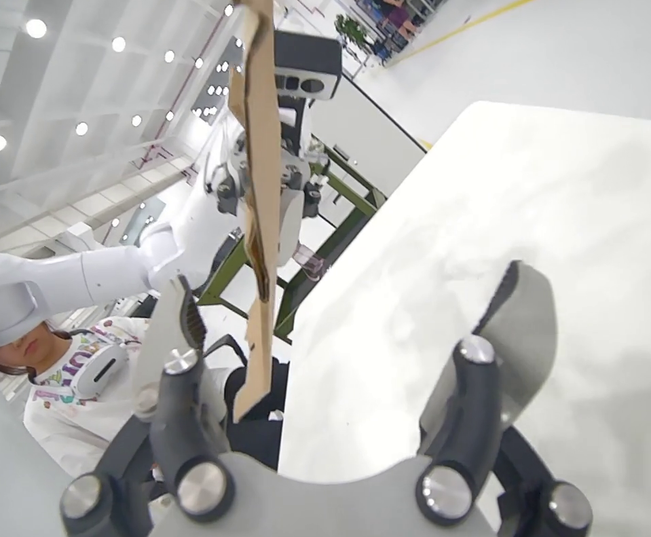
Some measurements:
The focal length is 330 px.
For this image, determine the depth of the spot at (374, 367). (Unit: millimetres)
407 mm
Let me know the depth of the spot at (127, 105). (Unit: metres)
5.927 m
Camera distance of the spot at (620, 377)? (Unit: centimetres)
17.8 cm
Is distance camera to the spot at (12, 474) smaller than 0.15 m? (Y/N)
N
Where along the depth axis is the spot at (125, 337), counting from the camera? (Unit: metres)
0.994 m
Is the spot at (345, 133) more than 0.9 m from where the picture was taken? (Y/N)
Y
